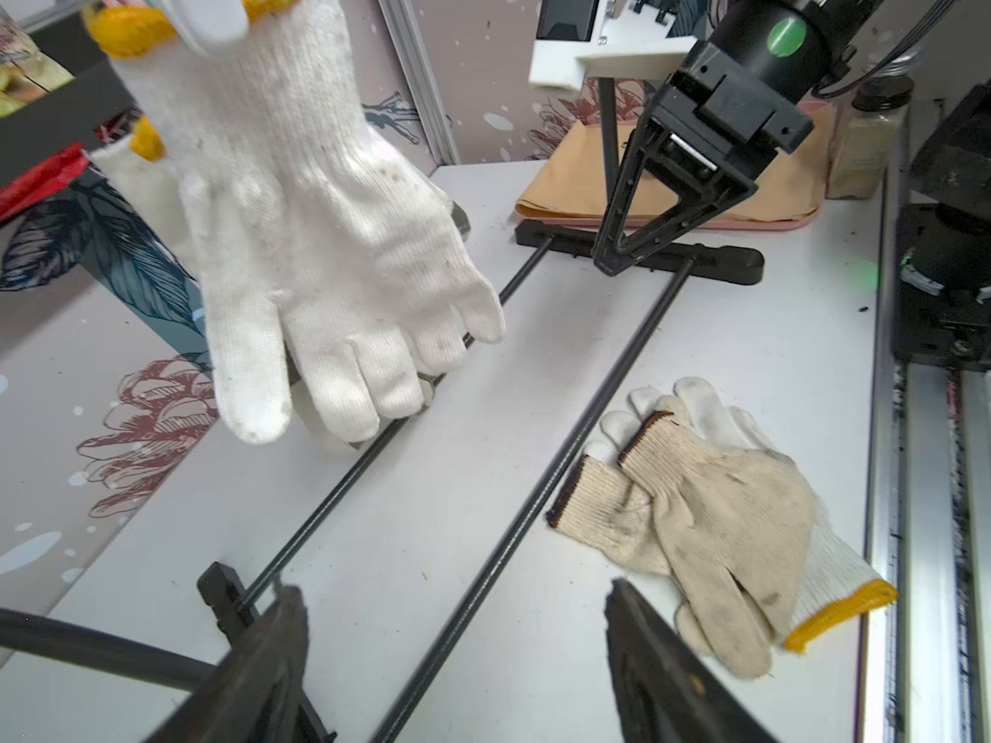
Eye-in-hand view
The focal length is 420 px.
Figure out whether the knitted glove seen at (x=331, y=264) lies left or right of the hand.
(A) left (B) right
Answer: (A)
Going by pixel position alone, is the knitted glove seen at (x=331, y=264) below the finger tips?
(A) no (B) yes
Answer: (A)
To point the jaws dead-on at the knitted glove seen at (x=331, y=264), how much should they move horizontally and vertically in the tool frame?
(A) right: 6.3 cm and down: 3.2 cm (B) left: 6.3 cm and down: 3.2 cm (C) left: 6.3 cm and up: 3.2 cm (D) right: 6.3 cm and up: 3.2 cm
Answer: (C)
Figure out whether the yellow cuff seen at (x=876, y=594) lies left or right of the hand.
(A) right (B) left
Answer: (A)
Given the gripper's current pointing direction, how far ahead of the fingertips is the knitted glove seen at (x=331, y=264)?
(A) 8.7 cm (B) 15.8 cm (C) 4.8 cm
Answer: (B)
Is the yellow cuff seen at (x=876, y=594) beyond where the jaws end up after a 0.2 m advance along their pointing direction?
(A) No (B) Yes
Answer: (A)
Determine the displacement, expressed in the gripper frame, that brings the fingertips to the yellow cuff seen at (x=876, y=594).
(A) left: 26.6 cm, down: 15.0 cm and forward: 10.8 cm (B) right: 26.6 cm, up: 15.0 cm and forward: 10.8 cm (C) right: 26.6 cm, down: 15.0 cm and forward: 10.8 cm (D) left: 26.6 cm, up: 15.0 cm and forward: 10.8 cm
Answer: (C)
